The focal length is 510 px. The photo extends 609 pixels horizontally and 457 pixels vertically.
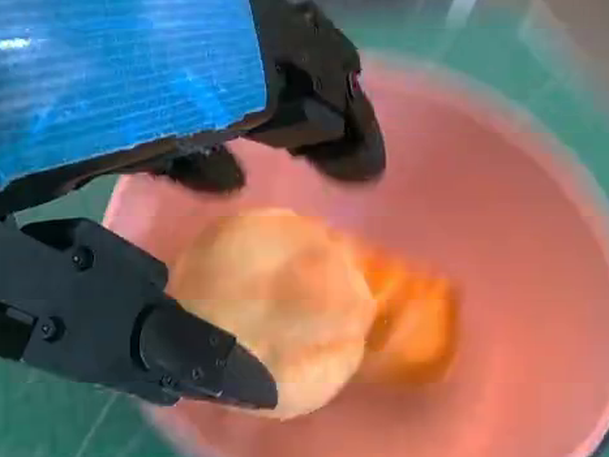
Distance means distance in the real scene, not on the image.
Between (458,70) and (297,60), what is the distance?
346 mm

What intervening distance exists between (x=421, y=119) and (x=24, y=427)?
0.242m

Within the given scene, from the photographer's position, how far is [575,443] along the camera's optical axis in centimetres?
17.2

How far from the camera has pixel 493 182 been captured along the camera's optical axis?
0.251m

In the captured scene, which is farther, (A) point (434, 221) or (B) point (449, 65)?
(B) point (449, 65)

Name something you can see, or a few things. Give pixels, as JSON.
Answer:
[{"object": "bread", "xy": [274, 311]}]

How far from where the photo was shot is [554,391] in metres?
0.201

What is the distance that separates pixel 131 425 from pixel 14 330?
18.2 cm

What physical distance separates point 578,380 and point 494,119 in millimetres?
121

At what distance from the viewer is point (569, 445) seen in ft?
0.568

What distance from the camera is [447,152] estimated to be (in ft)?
0.850

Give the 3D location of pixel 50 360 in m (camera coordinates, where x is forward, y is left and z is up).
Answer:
(0.079, 0.041, -0.021)

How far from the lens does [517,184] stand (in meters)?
0.243

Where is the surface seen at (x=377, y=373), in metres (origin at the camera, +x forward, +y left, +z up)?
(0.217, -0.031, -0.062)

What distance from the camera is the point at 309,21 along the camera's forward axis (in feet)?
0.394

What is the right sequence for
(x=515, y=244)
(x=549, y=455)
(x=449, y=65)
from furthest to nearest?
1. (x=449, y=65)
2. (x=515, y=244)
3. (x=549, y=455)

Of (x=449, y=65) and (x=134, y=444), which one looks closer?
(x=134, y=444)

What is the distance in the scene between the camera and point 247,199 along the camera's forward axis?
0.252 m
